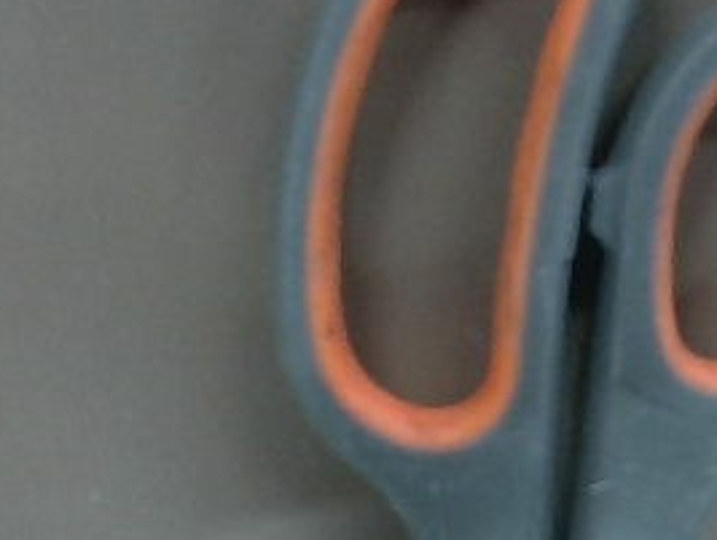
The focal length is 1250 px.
Along the camera's viewing axis, the point at 640,135 is 13 cm out.
distance from the point at 106,492 to the point at 135,151 is roughly 4 cm
Measured from the camera, the point at 135,151 is 15 cm away.
Along the camera's viewing axis, the point at 506,482 is 14 cm out.
The distance from the camera to the point at 310,361 is 14 cm.
Measured point to point, the point at 640,135 and the point at 506,482 are 4 cm apart.
Straight-line distance, the point at 310,361 to the point at 87,288: 3 cm.
The estimated depth of the point at 106,492 from the camera is 15 cm.
